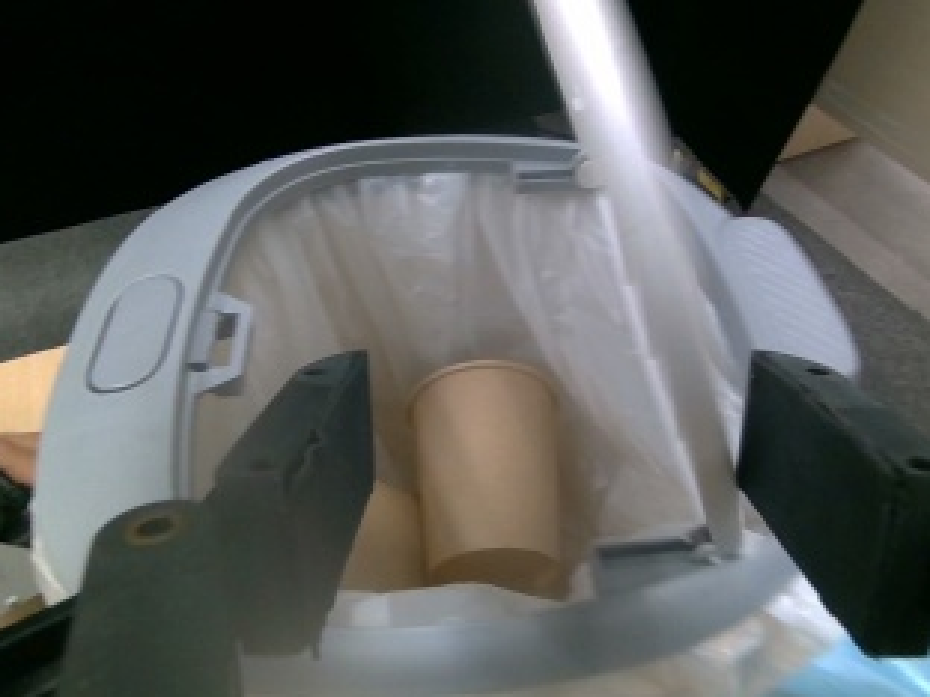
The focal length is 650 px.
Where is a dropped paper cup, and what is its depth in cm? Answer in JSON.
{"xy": [490, 460], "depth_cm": 25.8}
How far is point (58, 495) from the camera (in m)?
0.147
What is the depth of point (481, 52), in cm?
138.0
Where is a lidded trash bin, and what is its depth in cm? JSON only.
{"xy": [150, 344], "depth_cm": 17.1}
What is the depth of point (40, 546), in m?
0.141
